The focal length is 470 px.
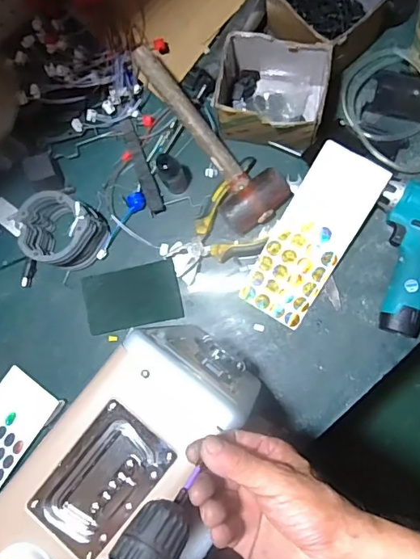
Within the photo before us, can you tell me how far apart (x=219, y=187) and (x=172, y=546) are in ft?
1.616

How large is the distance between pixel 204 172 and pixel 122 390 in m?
0.389

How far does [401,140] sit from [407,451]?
3.095 ft

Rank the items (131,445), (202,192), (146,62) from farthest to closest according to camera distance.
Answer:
(202,192), (146,62), (131,445)

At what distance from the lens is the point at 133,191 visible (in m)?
0.713

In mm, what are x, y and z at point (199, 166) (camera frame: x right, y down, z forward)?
(-16, -169, 706)

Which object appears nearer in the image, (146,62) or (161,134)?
(146,62)

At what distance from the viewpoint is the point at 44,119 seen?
72.5cm

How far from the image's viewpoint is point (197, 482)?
32.8 cm

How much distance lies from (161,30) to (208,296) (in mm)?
389

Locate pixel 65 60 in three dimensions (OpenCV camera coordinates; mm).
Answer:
(-211, -321, 705)

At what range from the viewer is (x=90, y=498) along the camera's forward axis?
16.92 inches

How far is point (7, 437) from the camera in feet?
2.311

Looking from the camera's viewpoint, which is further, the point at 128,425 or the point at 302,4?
the point at 302,4

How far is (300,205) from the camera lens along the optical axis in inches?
26.08

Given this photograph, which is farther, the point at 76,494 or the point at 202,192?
the point at 202,192

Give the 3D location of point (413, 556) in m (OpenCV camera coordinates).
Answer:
(0.136, 0.185, 0.301)

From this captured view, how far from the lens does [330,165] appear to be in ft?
2.104

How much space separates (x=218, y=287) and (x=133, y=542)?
0.437 m

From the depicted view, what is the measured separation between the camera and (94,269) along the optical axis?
71.8 cm

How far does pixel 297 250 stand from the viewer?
0.657 metres

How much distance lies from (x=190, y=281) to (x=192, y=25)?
376 millimetres

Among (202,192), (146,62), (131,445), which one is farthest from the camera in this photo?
(202,192)
